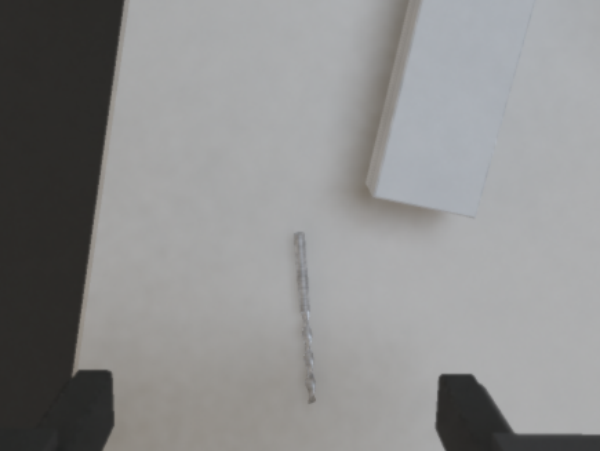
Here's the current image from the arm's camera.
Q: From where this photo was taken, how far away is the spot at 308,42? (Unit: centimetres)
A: about 18.8 cm
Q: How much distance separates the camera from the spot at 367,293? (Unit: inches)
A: about 8.1 in
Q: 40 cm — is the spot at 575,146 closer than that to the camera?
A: yes
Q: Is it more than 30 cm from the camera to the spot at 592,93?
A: no
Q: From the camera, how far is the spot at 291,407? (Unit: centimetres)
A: about 21.4 cm
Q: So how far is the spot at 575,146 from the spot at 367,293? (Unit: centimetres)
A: about 7.4 cm
